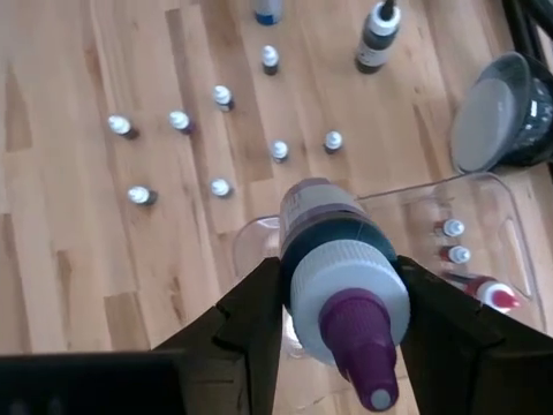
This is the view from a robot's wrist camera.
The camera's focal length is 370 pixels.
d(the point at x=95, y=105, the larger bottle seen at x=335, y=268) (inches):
18.2
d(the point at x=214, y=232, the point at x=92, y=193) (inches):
6.0
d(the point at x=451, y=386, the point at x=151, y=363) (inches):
2.2
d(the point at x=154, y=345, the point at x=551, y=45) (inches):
23.1
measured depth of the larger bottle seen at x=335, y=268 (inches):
3.4
